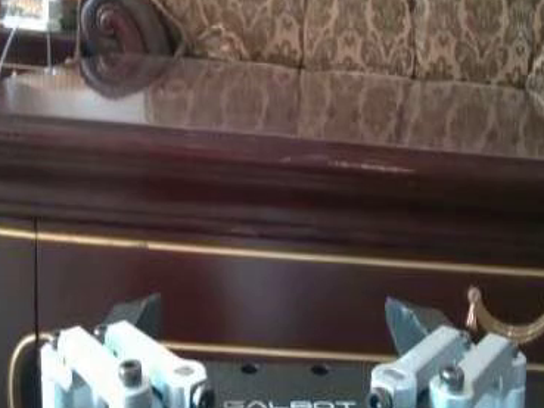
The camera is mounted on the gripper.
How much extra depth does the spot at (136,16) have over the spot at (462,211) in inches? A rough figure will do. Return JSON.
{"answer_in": 42}
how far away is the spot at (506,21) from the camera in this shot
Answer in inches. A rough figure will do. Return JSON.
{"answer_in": 89}
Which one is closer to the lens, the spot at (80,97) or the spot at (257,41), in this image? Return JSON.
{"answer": "spot at (80,97)"}
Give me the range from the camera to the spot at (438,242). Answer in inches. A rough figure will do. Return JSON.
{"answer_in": 23}
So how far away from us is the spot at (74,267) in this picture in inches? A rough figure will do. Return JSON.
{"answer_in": 22}
